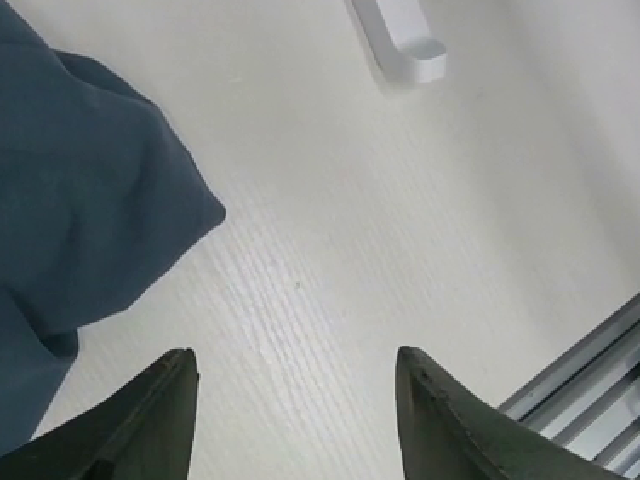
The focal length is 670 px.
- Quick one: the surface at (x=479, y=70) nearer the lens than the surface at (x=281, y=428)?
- No
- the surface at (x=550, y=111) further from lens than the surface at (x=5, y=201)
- Yes
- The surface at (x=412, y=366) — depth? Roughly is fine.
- About 5 inches from the camera.
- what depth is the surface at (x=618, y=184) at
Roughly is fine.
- About 19 inches.
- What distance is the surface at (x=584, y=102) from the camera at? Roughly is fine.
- That's 19 inches.
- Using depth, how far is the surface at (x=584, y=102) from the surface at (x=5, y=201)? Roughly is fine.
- Around 15 inches.
